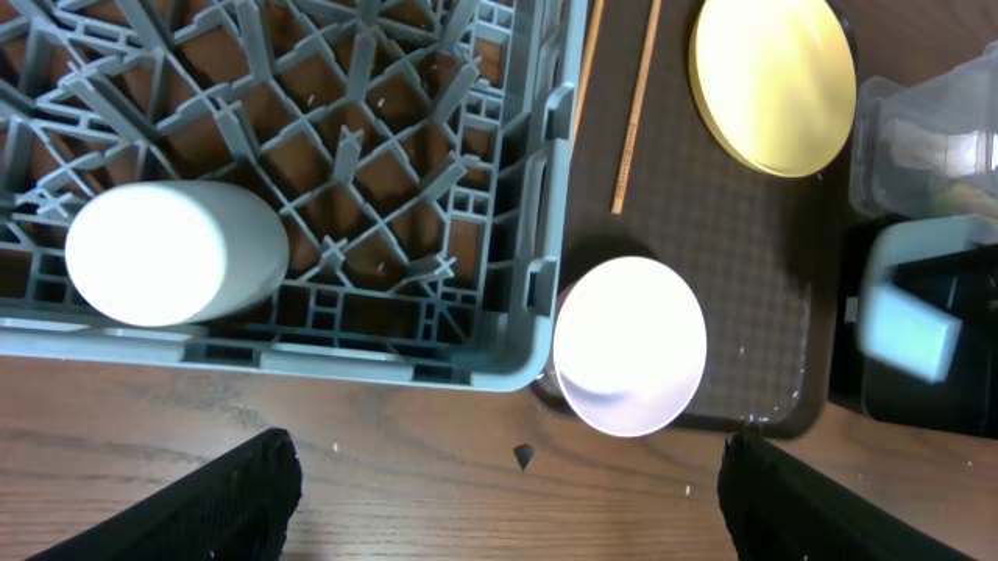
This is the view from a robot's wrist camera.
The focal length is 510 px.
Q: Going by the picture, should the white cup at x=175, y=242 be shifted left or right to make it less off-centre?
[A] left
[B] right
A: B
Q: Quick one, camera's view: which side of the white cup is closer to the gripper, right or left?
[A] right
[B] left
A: A
